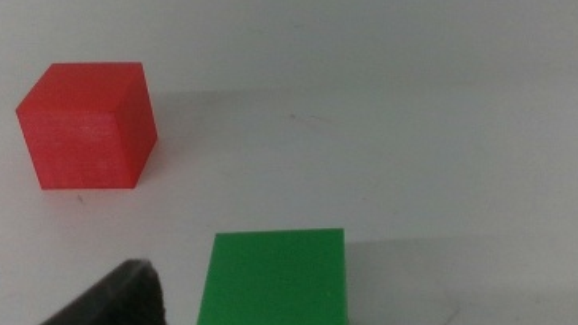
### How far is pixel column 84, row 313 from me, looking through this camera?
3.9 in

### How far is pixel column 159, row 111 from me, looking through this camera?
18.2 in

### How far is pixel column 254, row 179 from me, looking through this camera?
15.4 in

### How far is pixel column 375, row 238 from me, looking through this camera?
13.5 in

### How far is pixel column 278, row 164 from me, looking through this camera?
15.8 in

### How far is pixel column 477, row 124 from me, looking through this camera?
16.5 in

